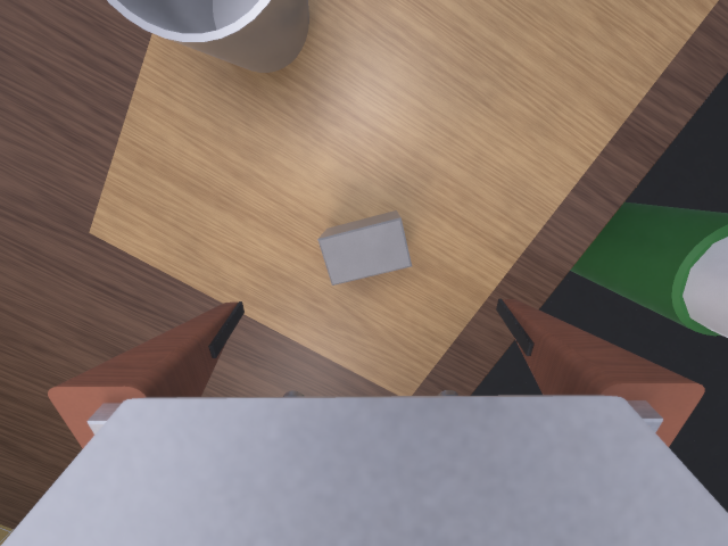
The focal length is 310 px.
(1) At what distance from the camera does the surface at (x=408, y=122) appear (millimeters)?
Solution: approximately 217 mm
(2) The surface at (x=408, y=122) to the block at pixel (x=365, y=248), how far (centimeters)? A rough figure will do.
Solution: approximately 10 cm
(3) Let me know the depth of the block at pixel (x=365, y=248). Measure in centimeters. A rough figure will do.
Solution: approximately 20 cm
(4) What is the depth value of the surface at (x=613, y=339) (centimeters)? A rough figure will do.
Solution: approximately 125 cm
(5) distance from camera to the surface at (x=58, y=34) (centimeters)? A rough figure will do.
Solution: approximately 21 cm
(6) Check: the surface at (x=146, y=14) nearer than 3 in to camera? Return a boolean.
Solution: false
